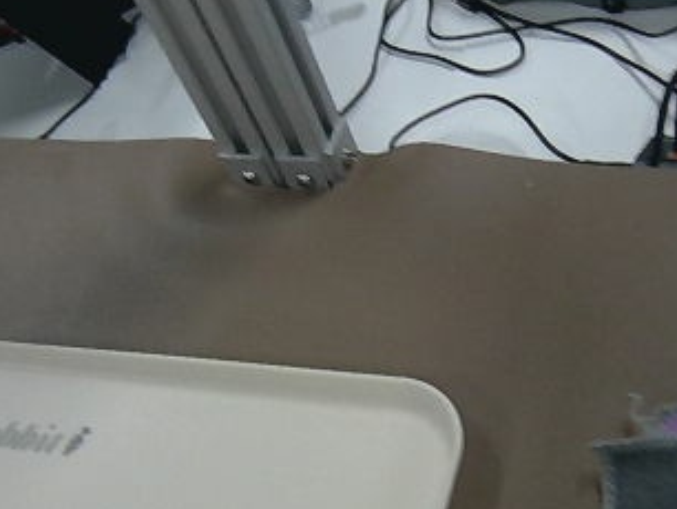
The distance from the camera to the point at (262, 25) comes out to 481 millimetres.
The point at (370, 476) lies at roughly 438 millimetres from the camera.
The distance from the camera to the point at (178, 178) comes out to 595 millimetres.
The segment joining the point at (14, 381) and the point at (178, 178) has a length of 142 millimetres.
In camera coordinates, the point at (664, 310) has a depth of 445 millimetres.
The depth of the point at (14, 381) is 540 millimetres.
The z-distance from the camera to the point at (202, 109) is 539 millimetres.
